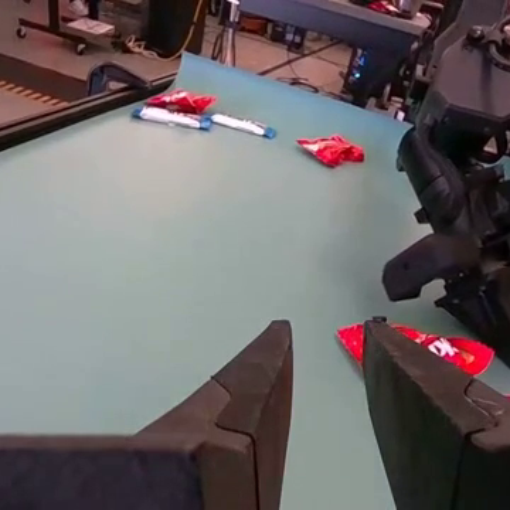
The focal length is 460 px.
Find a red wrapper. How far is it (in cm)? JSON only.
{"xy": [180, 101], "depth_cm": 61.1}
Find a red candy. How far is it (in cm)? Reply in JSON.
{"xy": [335, 150], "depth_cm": 58.0}
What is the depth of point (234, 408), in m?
0.07
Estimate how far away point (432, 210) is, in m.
0.32
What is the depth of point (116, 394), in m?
0.24
